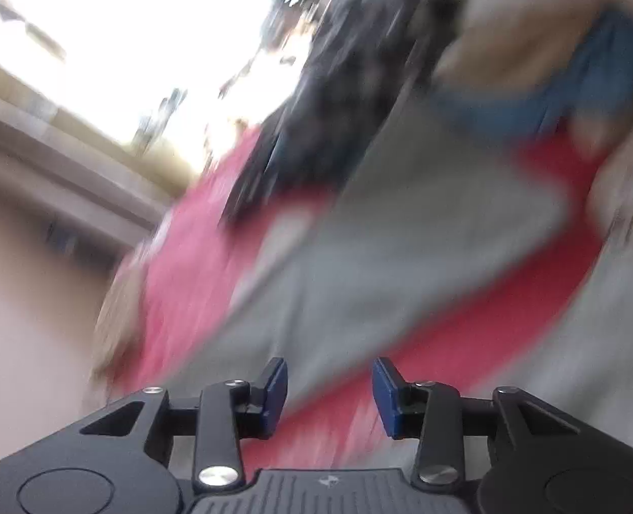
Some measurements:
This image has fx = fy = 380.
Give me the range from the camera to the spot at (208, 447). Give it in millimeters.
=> Somewhere near 65 mm.
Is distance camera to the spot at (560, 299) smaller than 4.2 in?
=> No.
